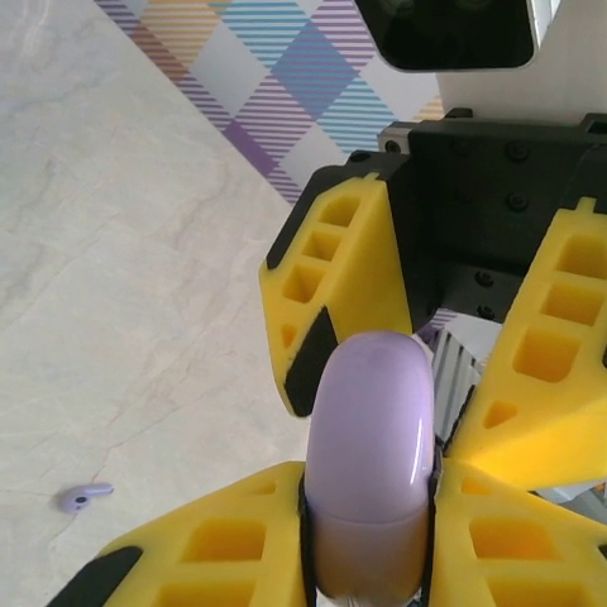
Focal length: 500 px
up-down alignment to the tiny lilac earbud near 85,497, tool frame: down: 7.1 in
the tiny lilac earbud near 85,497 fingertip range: 12.0 in
